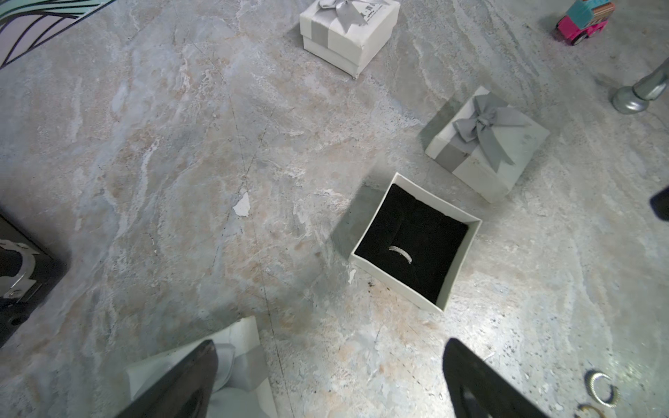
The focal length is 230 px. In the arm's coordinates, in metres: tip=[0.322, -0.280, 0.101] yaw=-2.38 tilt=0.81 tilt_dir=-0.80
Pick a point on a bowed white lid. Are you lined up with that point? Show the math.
Bowed white lid: at (485, 145)
Going straight down, the gripper lands at: (332, 324)
Error right in the image ≈ 0.133 m
Error up in the image ≈ 0.133 m
Image right, in the arm's axes = (cos(yaw), sin(yaw)) = (cos(-2.38), sin(-2.38)) = (-0.724, -0.690)
Image up, in the arm's axes = (-sin(yaw), cos(yaw)) = (0.690, -0.724)
Move = error right · image right + error up · image up = 0.133 · (-0.724, -0.690) + 0.133 · (0.690, -0.724) = (-0.005, -0.188) m
New position = tip + move = (0.322, -0.280) + (-0.005, -0.188) = (0.317, -0.468) m
Distance to move = √((-0.005)² + (-0.188)²) = 0.188 m
Lined up (within 0.02 m)? 0.188 ≥ 0.02, so no
